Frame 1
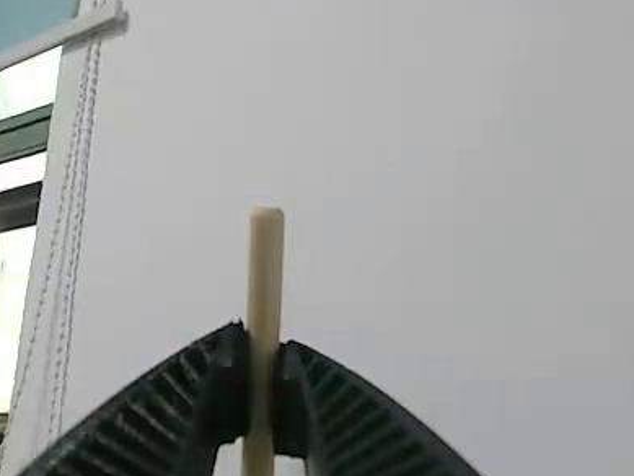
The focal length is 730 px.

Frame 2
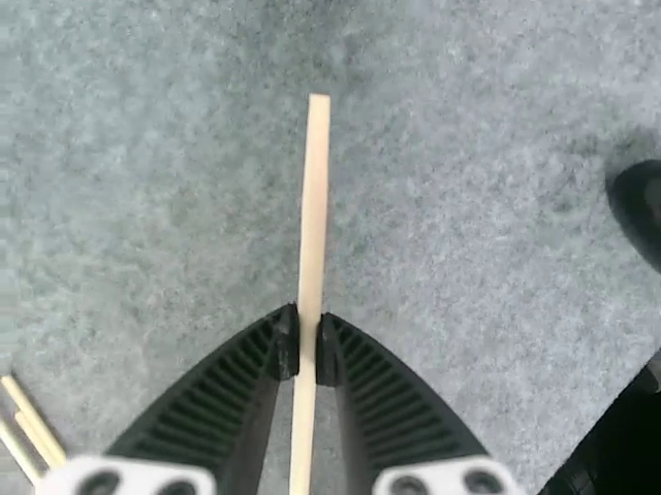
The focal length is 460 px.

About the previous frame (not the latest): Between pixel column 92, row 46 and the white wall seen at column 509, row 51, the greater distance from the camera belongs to pixel column 92, row 46.
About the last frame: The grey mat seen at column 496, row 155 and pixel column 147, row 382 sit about 24.4cm from each other.
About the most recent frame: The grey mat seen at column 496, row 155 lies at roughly 25.7cm from the camera.
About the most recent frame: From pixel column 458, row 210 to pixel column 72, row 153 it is 22.1cm.
